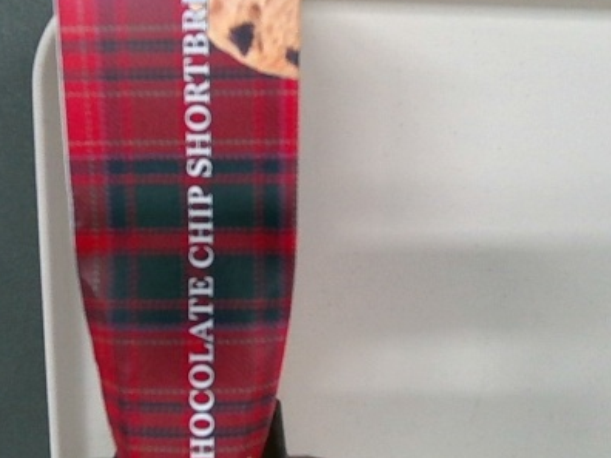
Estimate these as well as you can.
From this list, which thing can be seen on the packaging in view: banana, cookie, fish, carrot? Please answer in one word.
Cookie

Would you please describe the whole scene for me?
A red and dark green tartan package labelled as chocolate chip shortbread is on the left side of the view, with part of a cookie picture near the top. Behind it is a plain off-white tray that is otherwise empty where visible. A dark green surface shows along the left edge.

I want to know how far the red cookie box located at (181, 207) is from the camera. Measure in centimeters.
9.6cm

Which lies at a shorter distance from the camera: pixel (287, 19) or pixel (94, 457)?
pixel (287, 19)

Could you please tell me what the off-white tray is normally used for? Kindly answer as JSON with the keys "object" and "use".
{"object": "off-white tray", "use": "holding or carrying items"}

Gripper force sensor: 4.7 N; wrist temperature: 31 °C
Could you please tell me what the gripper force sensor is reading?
4.7 N

